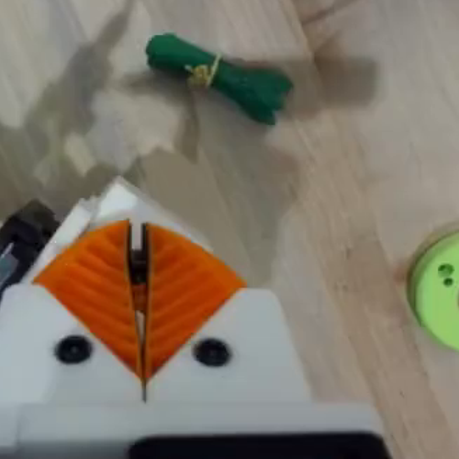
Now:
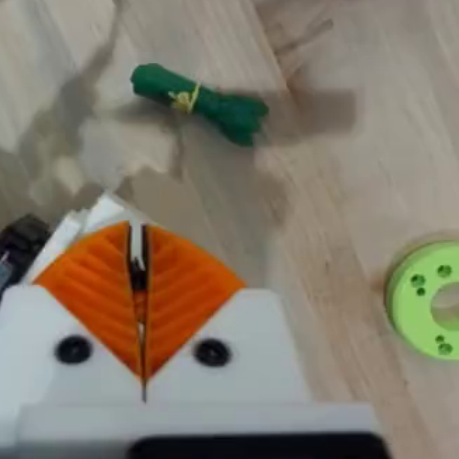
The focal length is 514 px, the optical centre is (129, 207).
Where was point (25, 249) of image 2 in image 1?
[30, 241]
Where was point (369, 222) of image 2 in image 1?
[396, 207]
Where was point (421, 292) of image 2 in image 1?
[448, 282]
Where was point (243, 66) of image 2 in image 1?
[266, 38]
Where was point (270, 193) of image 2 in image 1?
[291, 174]
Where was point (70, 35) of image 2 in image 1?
[81, 3]
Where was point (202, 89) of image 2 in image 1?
[222, 62]
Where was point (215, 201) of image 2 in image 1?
[232, 182]
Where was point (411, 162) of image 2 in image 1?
[445, 143]
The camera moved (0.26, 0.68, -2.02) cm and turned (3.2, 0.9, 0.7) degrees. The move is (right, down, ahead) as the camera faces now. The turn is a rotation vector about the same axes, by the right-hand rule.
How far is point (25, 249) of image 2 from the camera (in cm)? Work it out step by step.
In image 1: (30, 241)
Lens distortion: small
With the camera's turn undone = (30, 241) rotated by (-3.2, -0.9, -0.7) degrees = (22, 271)
Shift in y = 271 − 249 = 22 px
Pixels from centre = 271 − 207 = 64 px
Depth = (focal length × move down − pixels from centre × move ahead) ÷ shift = (514 × 0.68 − 64 × (-2.02)) ÷ 22 = (349.52 − (-129.28)) ÷ 22 = 478.8 ÷ 22 = 21.8 cm
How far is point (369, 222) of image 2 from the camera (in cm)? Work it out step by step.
In image 1: (396, 207)
Lens distortion: small
With the camera's turn undone = (396, 207) rotated by (-3.2, -0.9, -0.7) degrees = (386, 232)
Shift in x = 386 − 369 = 17 px
Pixels from centre = 386 − 129 = 257 px
Depth = (focal length × move right − pixels from centre × move ahead) ÷ shift = (514 × 0.26 − 257 × (-2.02)) ÷ 17 = (133.64 − (-519.14)) ÷ 17 = 652.78 ÷ 17 = 38.4 cm
